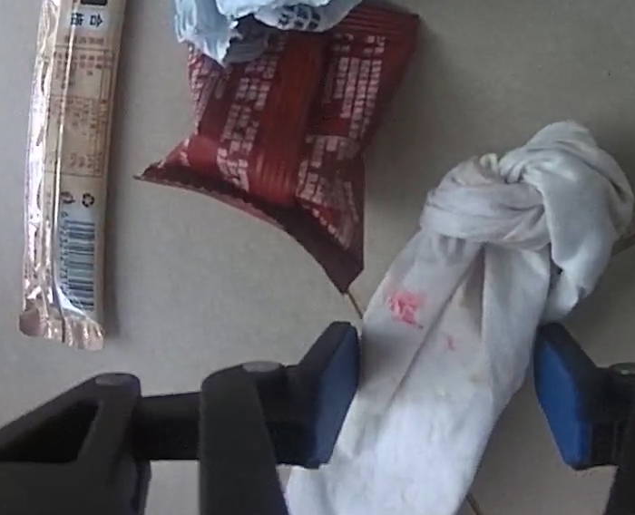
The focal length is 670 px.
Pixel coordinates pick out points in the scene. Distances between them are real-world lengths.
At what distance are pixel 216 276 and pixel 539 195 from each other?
0.087m

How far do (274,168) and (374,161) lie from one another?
0.028 metres

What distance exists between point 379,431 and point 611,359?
0.204ft

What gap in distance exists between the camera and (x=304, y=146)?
0.143 meters

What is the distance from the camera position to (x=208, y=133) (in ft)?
0.463

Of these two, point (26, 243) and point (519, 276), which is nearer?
point (519, 276)

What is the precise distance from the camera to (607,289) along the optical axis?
155 mm

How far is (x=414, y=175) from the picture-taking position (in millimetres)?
158

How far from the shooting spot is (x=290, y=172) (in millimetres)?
143

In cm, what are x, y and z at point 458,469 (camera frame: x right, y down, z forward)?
(2.9, 4.7, 14.2)

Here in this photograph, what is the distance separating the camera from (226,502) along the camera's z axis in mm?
68

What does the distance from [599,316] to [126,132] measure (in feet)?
0.420

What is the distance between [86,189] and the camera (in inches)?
6.74

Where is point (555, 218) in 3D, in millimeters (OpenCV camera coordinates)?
(43, -7, 117)

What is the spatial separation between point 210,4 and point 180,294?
2.91 inches

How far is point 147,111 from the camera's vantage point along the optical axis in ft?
0.548

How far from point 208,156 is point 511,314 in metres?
0.070

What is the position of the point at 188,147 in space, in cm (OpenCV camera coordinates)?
(-2.8, -2.3, 14.4)

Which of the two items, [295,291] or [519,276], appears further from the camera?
[295,291]

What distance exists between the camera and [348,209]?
0.147 meters
